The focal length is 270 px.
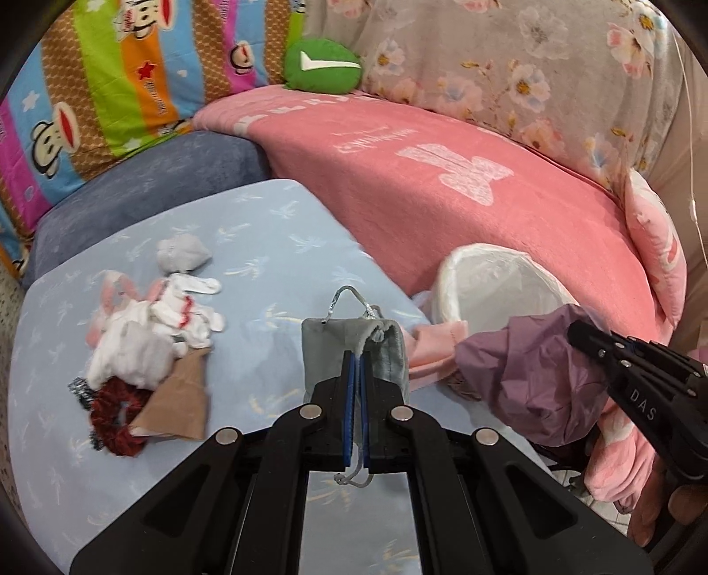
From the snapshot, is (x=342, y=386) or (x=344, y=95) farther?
(x=344, y=95)

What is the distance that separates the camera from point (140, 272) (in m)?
0.283

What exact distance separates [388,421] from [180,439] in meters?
0.213

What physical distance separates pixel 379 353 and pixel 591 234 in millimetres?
582

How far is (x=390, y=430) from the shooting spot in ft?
0.245

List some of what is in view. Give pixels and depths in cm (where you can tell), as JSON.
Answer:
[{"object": "grey drawstring pouch", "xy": [357, 350], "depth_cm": 11.9}, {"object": "green cushion", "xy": [323, 67], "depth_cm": 84.3}, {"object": "crumpled grey wad", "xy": [184, 254], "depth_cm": 26.7}, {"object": "purple cloth", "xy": [531, 372], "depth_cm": 16.2}, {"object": "striped quilt", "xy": [111, 80]}, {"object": "pink blanket", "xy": [443, 177], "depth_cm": 43.4}]

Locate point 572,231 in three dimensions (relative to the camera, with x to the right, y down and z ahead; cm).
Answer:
(42.4, -11.7, 41.2)

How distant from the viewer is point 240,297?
0.926ft

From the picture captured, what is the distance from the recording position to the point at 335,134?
0.528m

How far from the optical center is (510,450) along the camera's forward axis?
58mm

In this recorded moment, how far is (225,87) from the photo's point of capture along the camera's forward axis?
2.323ft

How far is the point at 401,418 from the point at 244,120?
82.9 centimetres

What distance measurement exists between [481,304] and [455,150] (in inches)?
15.09

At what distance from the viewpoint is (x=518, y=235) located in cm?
36.8

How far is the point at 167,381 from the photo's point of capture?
18.0cm

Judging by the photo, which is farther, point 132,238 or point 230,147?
point 230,147

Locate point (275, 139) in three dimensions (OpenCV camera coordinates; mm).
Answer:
(-203, -364, 563)

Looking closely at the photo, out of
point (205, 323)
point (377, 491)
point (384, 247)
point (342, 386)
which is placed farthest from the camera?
point (384, 247)
